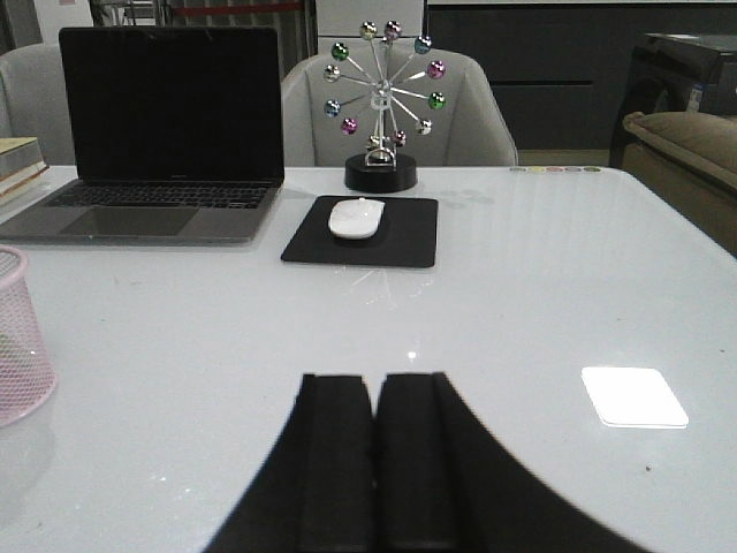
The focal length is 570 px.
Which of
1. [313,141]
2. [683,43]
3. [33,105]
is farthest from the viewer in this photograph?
[683,43]

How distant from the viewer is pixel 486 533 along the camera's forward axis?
0.070 metres

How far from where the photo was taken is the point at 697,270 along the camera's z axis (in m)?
0.569

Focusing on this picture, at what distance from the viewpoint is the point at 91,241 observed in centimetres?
64.2

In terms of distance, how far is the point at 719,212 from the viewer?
47.69 inches

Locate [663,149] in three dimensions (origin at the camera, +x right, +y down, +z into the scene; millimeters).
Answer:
(760, -289, 1454)

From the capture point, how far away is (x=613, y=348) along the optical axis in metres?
0.450

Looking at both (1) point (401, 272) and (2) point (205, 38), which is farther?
(2) point (205, 38)

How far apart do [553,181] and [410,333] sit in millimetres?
459

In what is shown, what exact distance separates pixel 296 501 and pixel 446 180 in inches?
30.87

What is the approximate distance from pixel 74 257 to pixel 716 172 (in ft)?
4.100

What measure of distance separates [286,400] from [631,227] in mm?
476

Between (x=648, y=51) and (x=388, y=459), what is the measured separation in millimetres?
2303

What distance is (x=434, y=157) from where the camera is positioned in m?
1.034

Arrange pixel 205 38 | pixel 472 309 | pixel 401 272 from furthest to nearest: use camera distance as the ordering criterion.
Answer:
pixel 205 38 > pixel 401 272 > pixel 472 309

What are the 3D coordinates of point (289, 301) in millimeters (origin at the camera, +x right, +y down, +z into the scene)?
(-70, 35, 523)

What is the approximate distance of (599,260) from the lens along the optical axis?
0.590 metres

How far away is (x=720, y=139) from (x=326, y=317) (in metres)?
1.208

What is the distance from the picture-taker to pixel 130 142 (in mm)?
810

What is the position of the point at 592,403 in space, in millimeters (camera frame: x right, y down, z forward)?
(156, 96, 391)

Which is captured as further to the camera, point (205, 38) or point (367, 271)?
point (205, 38)

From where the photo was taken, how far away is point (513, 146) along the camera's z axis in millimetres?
936

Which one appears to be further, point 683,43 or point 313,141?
point 683,43
